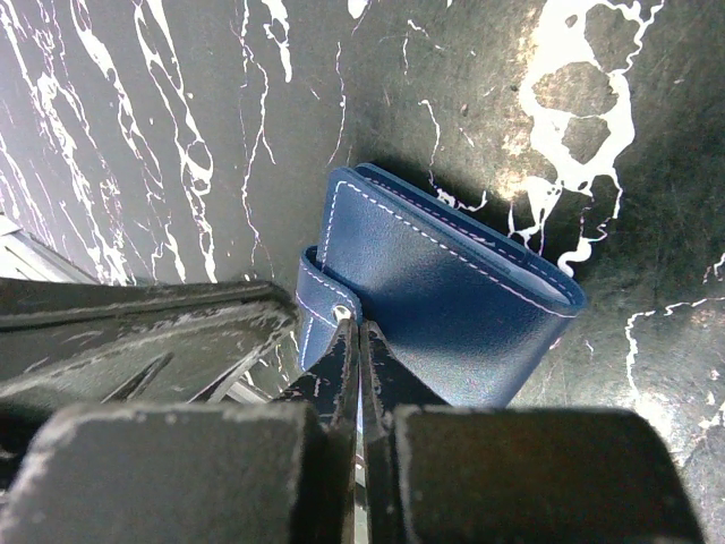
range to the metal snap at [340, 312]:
0.151 meters
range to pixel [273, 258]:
0.195 meters
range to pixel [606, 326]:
0.116 meters
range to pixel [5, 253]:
0.504 meters
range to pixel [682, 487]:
0.032 meters
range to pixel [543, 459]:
0.032 meters
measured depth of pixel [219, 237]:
0.215 meters
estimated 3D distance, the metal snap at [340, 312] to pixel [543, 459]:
0.121 meters
